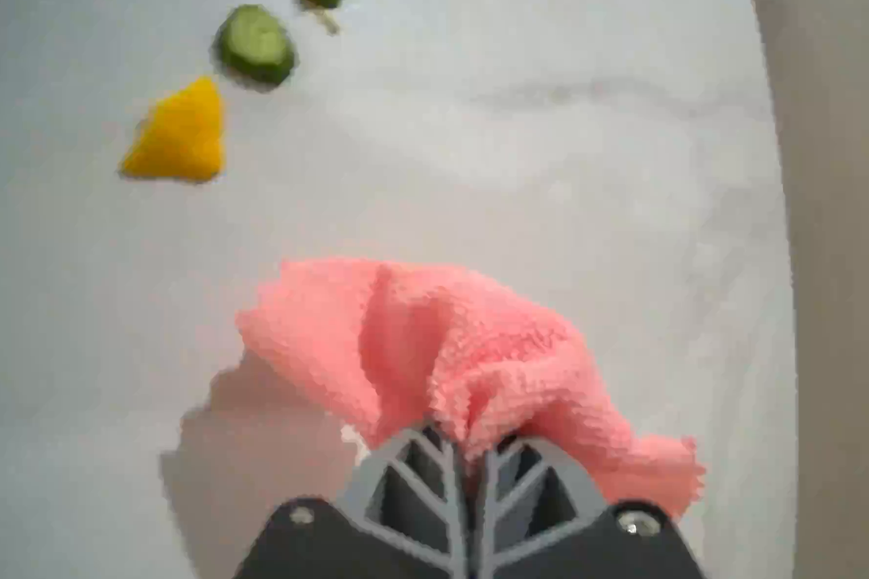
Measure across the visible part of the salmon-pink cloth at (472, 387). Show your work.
True size ≈ 4.0 cm
Edge pixels: (459, 445), (496, 282)
Size in pixels = √((496 - 459)² + (445 - 282)²) = 167 px
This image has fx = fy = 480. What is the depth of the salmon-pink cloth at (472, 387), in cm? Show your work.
Depth = focal length · true size / size in pixels = 480 · 4.0 / 167 = 11.5 cm
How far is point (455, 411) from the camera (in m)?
0.101
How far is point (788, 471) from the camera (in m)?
0.557
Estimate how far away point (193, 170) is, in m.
0.145
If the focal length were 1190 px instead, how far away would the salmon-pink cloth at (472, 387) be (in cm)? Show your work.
Depth = focal length · true size / size in pixels = 1190 · 4.0 / 167 = 28.5 cm
